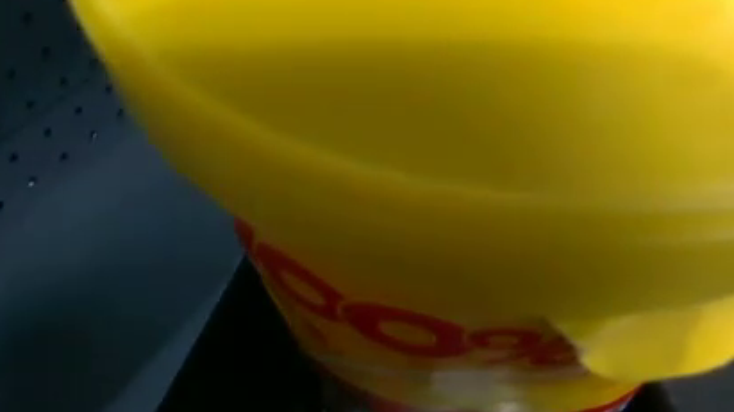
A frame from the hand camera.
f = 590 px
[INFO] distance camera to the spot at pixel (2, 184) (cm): 39.5
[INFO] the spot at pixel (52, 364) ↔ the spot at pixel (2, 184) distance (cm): 13.0
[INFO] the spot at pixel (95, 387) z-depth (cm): 33.5
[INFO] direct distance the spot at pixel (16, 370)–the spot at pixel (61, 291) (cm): 5.0
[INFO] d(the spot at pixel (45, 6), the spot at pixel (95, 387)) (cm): 23.4
